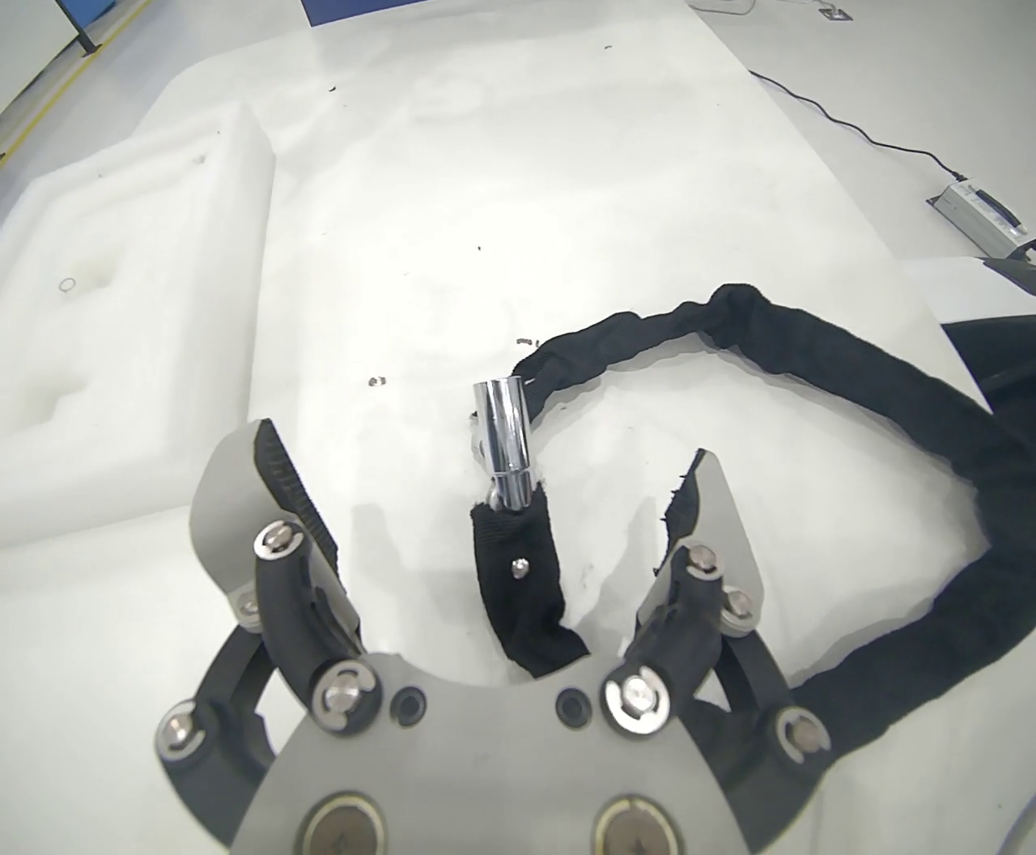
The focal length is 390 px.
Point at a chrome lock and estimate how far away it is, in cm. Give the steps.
Pixel: (503, 441)
Opposite edges: (497, 378), (513, 511)
Size in pixels = sqrt((513 - 497)^2 + (511 - 378)^2) = 134 px
Real size ≈ 4.7 cm
Depth = focal length * real size / size in pixels = 390 * 4.7 / 134 = 13.7 cm
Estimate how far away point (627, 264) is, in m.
0.213
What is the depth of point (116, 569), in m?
0.168
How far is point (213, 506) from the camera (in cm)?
7.8
